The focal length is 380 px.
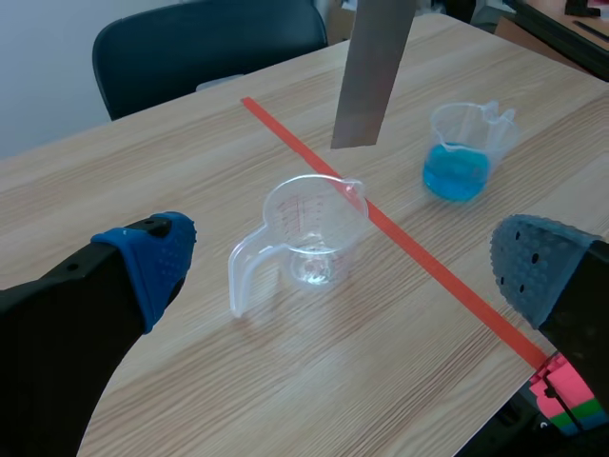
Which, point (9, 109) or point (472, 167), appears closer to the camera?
point (472, 167)

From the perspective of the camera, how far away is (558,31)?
771mm

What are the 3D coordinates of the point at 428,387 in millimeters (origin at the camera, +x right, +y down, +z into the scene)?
(105, 132, 322)

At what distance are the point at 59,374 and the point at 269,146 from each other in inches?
18.90

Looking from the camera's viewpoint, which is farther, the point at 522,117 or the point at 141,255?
the point at 522,117

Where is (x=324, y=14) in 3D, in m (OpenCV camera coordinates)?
(0.096, -1.241, 2.088)

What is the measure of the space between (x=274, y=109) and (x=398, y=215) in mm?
269

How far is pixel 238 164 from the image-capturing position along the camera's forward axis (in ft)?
1.636

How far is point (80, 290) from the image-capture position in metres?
0.072

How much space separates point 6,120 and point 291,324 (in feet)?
2.895

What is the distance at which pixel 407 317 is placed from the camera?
36.3cm

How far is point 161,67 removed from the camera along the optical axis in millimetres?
642

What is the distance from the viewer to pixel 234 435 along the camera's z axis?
0.295 m

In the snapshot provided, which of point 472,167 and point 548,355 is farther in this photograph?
point 472,167

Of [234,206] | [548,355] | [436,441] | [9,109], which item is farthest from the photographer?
[9,109]

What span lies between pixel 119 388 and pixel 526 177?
52.9 cm

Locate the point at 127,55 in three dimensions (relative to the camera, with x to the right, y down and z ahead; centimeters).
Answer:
(-29.6, -29.6, 61.0)

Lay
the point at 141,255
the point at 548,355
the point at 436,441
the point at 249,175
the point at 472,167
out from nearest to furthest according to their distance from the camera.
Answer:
the point at 141,255 < the point at 436,441 < the point at 548,355 < the point at 472,167 < the point at 249,175

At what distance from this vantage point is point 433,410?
310 mm

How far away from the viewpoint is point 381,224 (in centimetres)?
43.6

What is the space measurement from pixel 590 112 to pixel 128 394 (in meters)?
0.743

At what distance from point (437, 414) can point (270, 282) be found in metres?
0.193

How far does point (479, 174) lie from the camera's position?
42.4 cm
